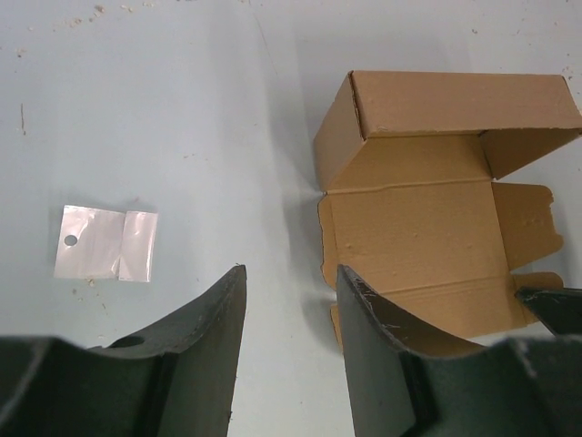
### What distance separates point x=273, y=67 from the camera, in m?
0.32 m

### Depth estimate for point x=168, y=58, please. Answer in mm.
299 mm

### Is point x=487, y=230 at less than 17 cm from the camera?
No

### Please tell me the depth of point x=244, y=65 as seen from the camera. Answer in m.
0.31 m

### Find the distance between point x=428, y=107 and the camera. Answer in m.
0.23 m

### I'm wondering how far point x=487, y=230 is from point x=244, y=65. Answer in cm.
27 cm

